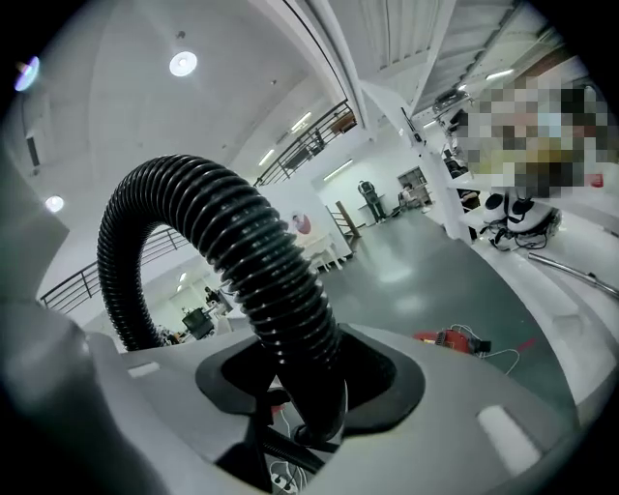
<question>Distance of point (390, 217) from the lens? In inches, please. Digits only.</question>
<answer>176.5</answer>
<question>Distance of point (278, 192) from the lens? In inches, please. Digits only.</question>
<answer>136.8</answer>
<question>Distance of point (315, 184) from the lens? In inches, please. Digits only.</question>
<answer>211.8</answer>
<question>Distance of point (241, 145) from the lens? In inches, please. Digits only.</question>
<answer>218.4</answer>
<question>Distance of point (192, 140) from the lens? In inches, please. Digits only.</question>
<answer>145.3</answer>
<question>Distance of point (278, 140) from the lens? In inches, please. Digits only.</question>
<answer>261.3</answer>
